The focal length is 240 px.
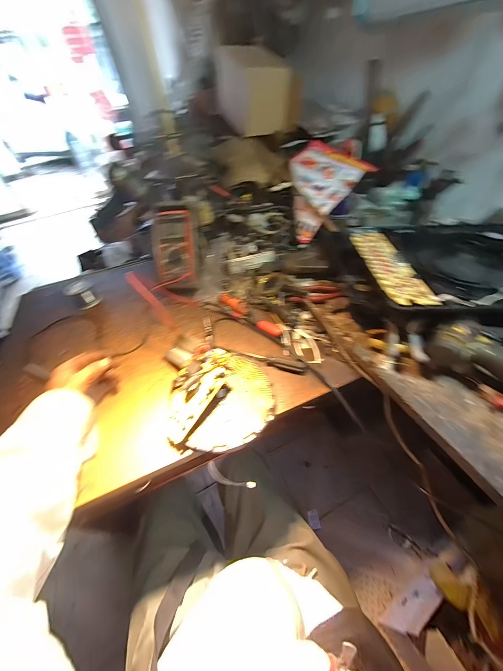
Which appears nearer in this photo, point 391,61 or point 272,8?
point 391,61

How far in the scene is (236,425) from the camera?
39.4 cm

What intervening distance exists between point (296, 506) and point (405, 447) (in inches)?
30.25

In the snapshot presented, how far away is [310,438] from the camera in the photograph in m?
1.095

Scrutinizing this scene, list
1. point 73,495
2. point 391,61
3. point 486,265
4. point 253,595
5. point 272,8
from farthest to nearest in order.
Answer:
point 272,8, point 391,61, point 486,265, point 253,595, point 73,495

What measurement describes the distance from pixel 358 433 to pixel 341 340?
741 mm

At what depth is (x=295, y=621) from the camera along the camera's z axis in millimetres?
356

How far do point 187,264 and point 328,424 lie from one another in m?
0.898

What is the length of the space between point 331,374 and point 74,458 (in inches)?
17.46

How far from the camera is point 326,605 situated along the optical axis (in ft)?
1.292

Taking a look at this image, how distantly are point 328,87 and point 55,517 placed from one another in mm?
1422

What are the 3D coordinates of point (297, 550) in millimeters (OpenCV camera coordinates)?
(94, 437, 493)

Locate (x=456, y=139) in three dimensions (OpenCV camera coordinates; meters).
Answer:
(0.585, -0.559, 0.694)

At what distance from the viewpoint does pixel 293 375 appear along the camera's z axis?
1.511 feet

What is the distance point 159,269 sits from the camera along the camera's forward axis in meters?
0.628

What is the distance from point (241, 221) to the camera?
716mm

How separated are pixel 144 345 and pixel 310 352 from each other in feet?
1.185

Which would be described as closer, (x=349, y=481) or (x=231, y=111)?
(x=231, y=111)

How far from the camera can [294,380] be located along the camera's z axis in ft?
1.491

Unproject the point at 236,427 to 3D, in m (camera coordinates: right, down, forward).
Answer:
(-0.024, 0.148, 0.392)

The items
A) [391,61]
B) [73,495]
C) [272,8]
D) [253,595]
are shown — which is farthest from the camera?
[272,8]

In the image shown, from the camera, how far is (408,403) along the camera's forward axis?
38.9 centimetres
